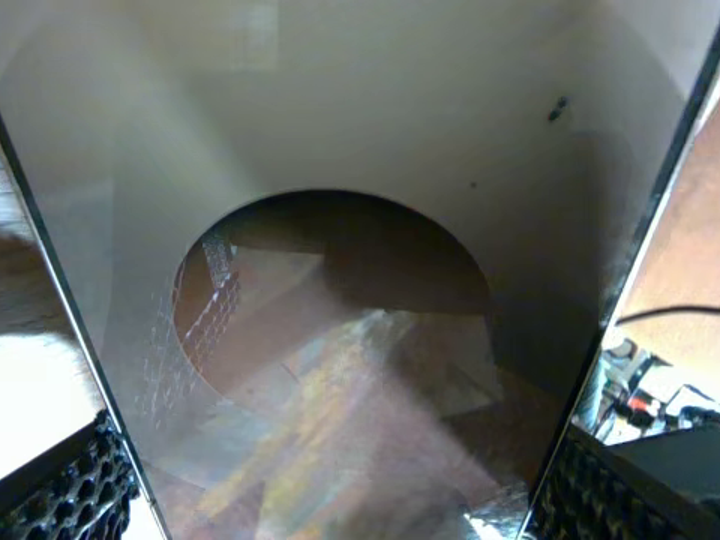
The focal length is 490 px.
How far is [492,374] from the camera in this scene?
0.083m

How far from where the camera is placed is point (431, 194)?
7.1cm

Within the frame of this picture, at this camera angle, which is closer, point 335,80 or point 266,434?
point 335,80

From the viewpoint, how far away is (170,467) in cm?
9.2

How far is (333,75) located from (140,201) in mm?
34

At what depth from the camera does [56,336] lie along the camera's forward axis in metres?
0.098

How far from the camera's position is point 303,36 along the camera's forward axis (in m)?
0.064

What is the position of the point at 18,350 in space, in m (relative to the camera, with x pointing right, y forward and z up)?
(-0.068, 0.093, -0.016)

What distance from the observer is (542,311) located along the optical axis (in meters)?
0.076

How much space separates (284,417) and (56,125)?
61mm

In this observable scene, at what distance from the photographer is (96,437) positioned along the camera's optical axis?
81mm

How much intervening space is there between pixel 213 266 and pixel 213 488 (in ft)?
0.158

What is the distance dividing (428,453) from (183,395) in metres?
0.047

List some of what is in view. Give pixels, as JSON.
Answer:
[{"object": "flat bronze-brown glass-faced phone", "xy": [335, 167]}]

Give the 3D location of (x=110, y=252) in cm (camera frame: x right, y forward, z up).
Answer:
(-3.9, 7.5, 0.3)

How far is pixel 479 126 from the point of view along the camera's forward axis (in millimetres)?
67

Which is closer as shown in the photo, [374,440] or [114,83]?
[114,83]
